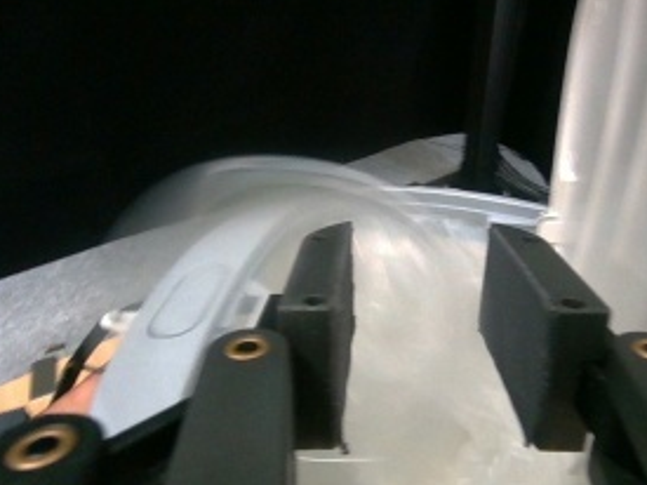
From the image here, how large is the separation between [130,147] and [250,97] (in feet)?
1.02

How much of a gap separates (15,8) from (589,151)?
1.12m

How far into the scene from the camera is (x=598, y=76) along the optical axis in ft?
0.57

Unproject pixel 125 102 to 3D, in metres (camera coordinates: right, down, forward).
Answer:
(-0.437, -0.312, 1.179)

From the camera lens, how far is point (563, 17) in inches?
51.56

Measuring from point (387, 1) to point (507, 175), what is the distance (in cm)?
65.7

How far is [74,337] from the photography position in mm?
1311

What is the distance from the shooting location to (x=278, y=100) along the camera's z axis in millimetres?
1351

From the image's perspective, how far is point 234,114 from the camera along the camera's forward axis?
131.8 cm

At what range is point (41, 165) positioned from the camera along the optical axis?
46.34 inches

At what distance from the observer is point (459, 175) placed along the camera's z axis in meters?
1.62

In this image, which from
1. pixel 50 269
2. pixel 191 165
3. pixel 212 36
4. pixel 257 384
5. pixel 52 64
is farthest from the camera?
pixel 50 269

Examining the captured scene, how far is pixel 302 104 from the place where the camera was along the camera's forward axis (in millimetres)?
1395

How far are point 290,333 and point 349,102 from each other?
144.1 centimetres

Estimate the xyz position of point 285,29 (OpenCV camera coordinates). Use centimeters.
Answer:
(-8.9, -51.6, 125.1)

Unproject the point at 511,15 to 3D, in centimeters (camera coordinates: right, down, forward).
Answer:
(50.1, -60.5, 131.9)

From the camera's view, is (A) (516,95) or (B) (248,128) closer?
(B) (248,128)

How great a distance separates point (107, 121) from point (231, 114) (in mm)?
288

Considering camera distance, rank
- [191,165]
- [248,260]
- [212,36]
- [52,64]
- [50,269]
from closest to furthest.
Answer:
[248,260]
[52,64]
[212,36]
[191,165]
[50,269]

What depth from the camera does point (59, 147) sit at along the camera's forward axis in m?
1.17

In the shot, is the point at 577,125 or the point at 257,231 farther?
the point at 257,231

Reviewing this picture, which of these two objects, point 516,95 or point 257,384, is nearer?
point 257,384

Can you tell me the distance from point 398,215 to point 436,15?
1357mm
